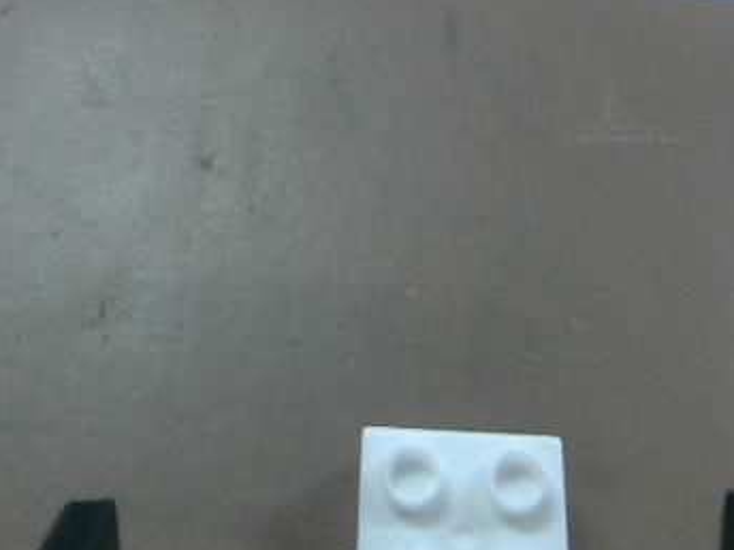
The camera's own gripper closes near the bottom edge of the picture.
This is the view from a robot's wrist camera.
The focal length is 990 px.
The white block at [461, 538] is at a depth of 15 cm.
